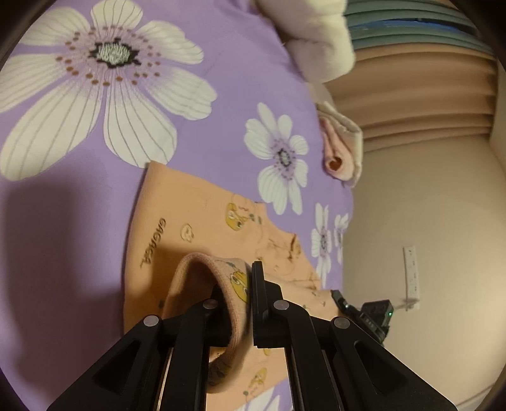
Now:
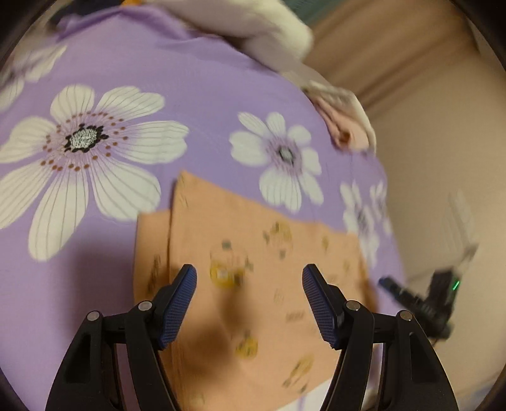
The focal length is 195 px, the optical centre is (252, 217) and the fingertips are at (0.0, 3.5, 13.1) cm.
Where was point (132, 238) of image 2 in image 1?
[134, 188]
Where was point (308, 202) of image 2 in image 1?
[290, 209]
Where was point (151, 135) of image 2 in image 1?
[183, 85]
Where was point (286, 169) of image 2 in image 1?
[281, 172]
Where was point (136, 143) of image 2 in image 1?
[166, 85]
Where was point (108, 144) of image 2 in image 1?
[138, 72]
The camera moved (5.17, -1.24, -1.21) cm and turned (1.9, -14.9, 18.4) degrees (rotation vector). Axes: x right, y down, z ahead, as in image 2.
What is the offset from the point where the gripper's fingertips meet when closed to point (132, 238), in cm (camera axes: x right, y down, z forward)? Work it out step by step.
Match in image 1: (134, 188)
Lens distortion: too large to triangulate
Depth by eye ~ 14.5 cm
Right of the camera ~ -10.4 cm
Down from the camera ~ 1.8 cm
Offset = (right, down, depth) - fingertips = (-10.4, 1.8, 14.5) - (0.0, 3.5, 13.1) = (-10.4, -1.7, 1.4) cm
Between the fingers? no
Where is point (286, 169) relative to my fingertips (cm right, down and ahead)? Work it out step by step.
Match in image 1: (281, 172)
Lens distortion: small
Corrected for the turn = (281, 172) rotated by (-1.9, 14.9, -18.4) degrees = (319, 160)
Shift in x = 319 - 286 = 33 px
Pixels from centre = 319 - 252 = 67 px
Depth = (focal length * move right - pixels from centre * move ahead) / shift = (195 * 5.17 - 67 * (-1.21)) / 33 = (1008.15 - (-81.07)) / 33 = 1089.22 / 33 = 33.0 cm
Right of the camera ~ 6.0 cm
Down from the camera ~ -8.2 cm
Offset = (right, down, depth) - fingertips = (6.0, -8.2, 33.0) - (0.0, 3.5, 13.1) = (6.0, -11.7, 19.9) cm
Between the fingers? no
